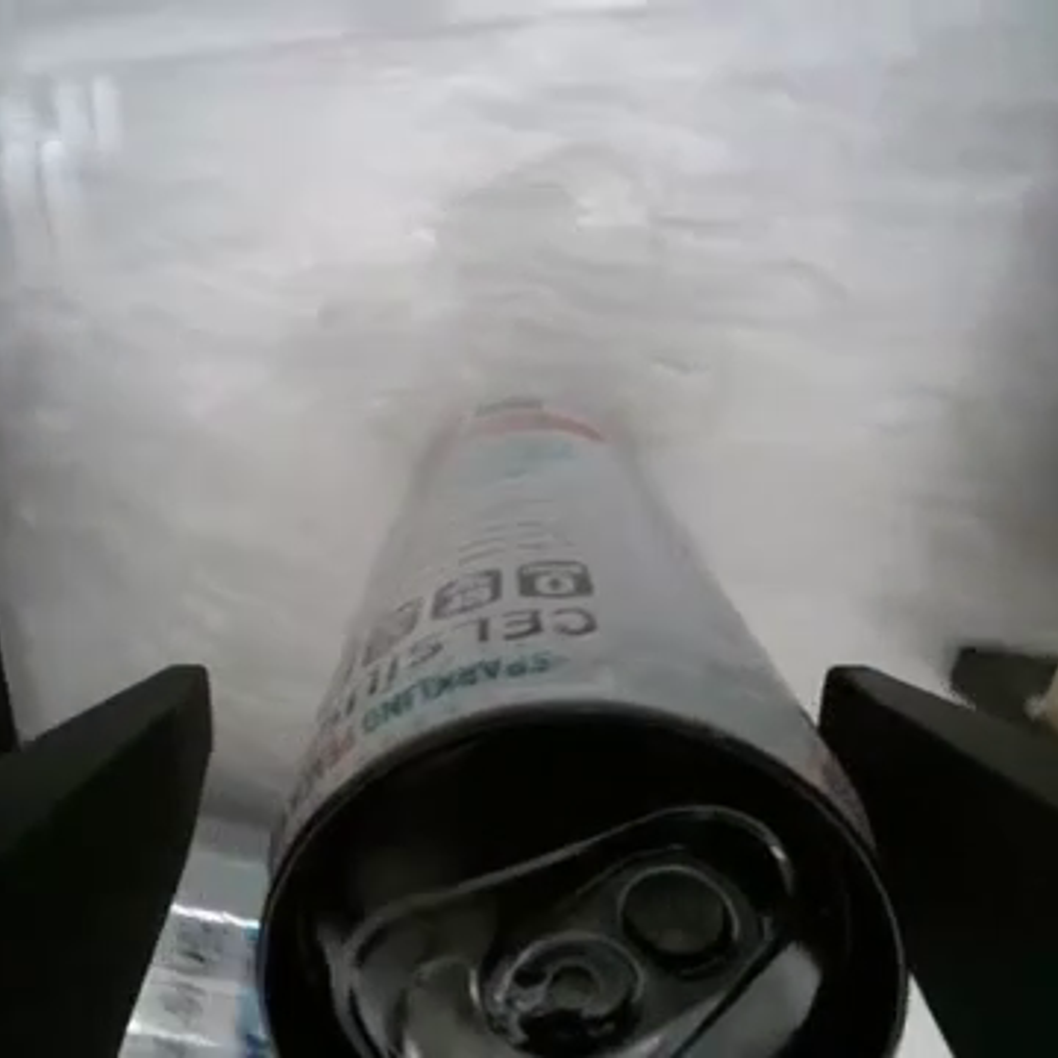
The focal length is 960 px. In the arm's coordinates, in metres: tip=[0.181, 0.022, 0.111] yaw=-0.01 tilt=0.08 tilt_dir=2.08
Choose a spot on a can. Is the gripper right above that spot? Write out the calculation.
Can: at (571, 856)
Spot straight below the gripper: (507, 704)
Gap right in the picture ~ 0.004 m
Gap up in the picture ~ 0.000 m
Picture right, in the arm's axes = (cos(yaw), sin(yaw)) = (cos(-0.01), sin(-0.01)) = (1.000, -0.010)
Picture up, in the arm's axes = (-sin(yaw), cos(yaw)) = (0.010, 1.000)
Move = gap right * picture right + gap up * picture up = 0.004 * (1.000, -0.010) + 0.000 * (0.010, 1.000) = (0.004, 0.000) m
Target = tip + move = (0.181, 0.022) + (0.004, 0.000) = (0.185, 0.022) m
Length of the move = sqrt(0.004**2 + 0.000**2) = 0.004 m
Lined up (within 0.02 m)? 0.004 < 0.02, so yes
